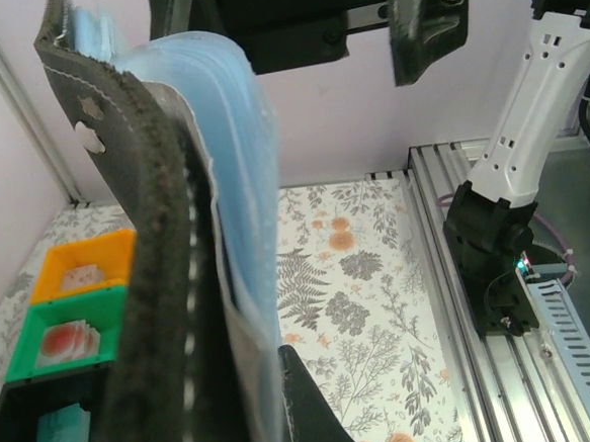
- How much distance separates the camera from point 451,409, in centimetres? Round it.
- Looks like 51 centimetres.
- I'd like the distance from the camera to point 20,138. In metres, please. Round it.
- I'd say 0.79 metres.
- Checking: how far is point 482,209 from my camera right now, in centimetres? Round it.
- It's 53 centimetres away.
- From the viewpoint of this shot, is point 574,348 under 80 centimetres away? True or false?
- True.
